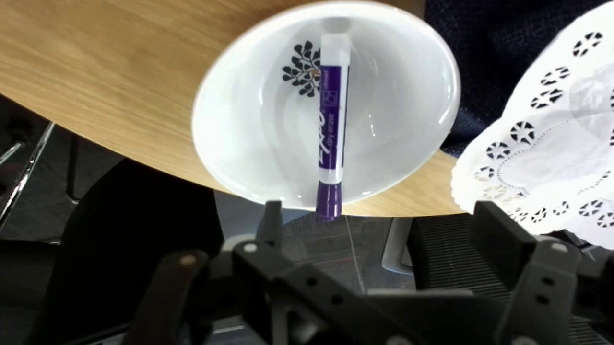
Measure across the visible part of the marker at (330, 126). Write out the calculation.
Real span ≈ 1.4 cm
Endpoints: (319, 126), (345, 127)
Span in the image = √((345 − 319)² + (127 − 126)²) = 26 px
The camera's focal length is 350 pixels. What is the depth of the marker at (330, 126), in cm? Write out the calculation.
Depth = focal length × real span ÷ span in the image = 350 × 1.4 ÷ 26 = 18.8 cm
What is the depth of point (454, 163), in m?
0.337
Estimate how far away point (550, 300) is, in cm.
8.5
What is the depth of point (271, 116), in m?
0.225
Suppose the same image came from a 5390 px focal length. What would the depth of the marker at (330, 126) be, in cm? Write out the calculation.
Depth = focal length × real span ÷ span in the image = 5390 × 1.4 ÷ 26 = 290.2 cm
